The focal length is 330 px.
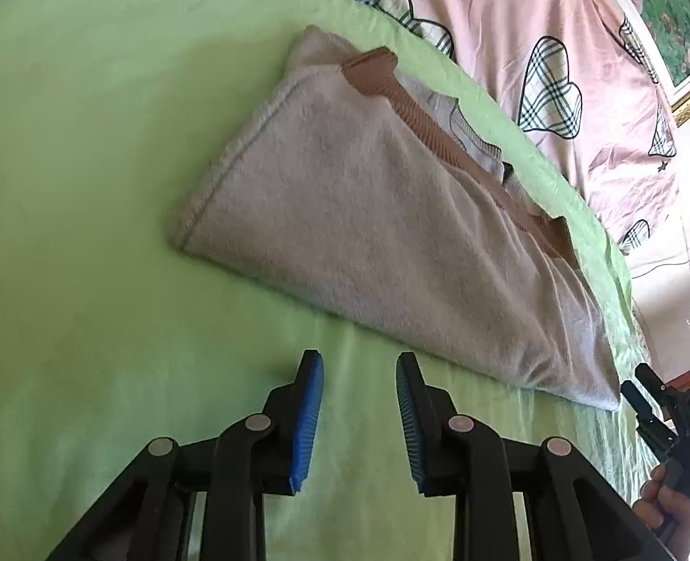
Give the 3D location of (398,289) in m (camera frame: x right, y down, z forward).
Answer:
(0.028, 0.004, 0.168)

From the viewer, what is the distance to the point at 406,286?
0.563 feet

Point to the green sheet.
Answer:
[71, 184]

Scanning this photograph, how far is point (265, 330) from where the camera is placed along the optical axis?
0.124m

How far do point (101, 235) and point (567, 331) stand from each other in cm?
36.1

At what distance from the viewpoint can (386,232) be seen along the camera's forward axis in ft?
0.579

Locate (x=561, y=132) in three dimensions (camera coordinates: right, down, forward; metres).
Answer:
(0.414, -0.285, 0.490)

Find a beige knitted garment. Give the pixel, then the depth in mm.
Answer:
[366, 215], 173 mm

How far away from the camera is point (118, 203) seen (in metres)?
0.111

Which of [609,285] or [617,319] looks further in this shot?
[609,285]

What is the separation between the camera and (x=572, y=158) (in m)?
0.524

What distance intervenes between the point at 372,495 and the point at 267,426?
0.073 meters

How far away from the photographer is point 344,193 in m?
0.169

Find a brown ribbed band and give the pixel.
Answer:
[420, 114]

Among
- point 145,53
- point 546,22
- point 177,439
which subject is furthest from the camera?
point 546,22

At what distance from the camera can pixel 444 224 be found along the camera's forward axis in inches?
7.88

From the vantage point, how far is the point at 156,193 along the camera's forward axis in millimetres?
124

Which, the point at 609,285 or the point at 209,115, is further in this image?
the point at 609,285

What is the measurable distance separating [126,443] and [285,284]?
9.0cm
